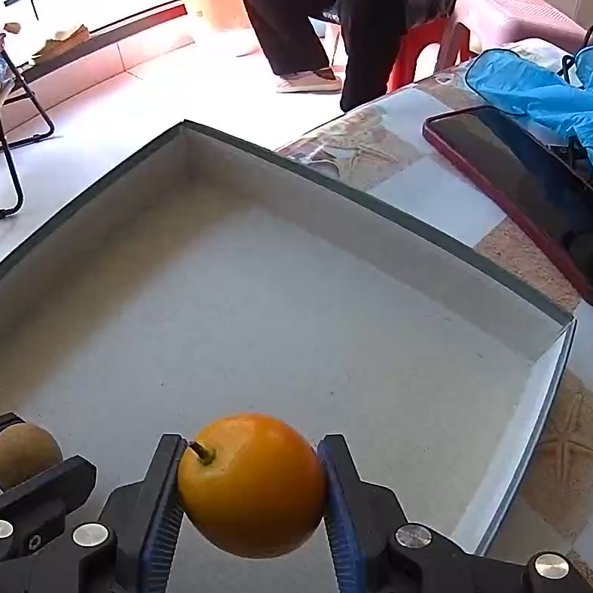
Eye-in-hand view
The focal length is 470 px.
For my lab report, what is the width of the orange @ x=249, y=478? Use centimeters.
3.4

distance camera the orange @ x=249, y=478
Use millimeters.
93

